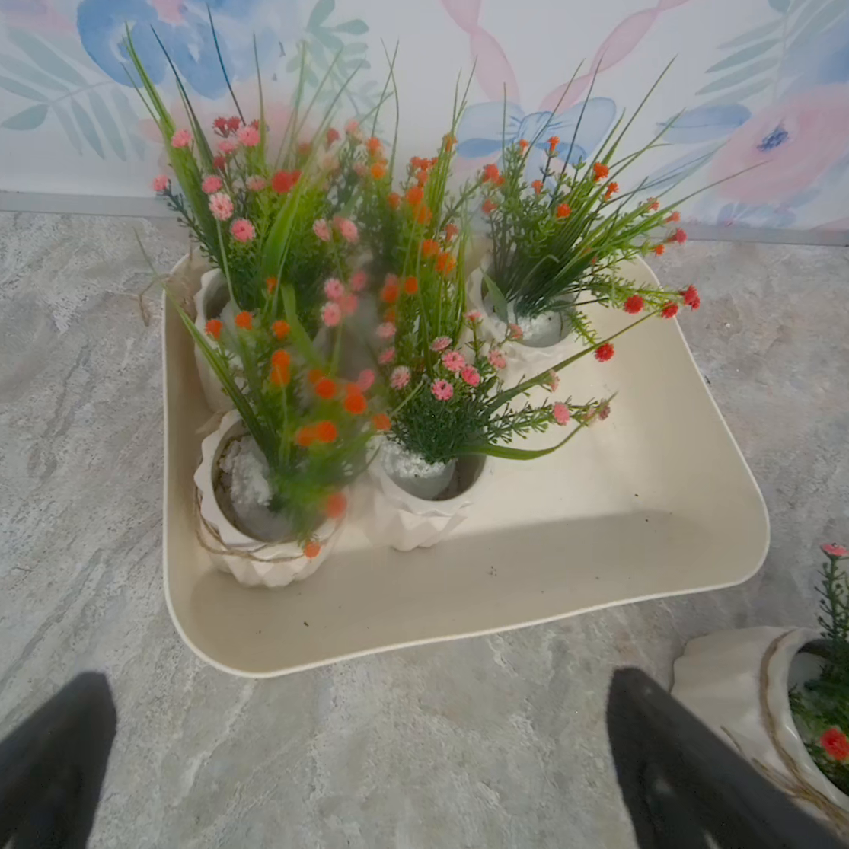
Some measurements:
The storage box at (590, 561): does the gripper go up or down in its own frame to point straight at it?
down
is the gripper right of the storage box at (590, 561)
no
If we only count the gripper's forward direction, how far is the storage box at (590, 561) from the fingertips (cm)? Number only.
21.5
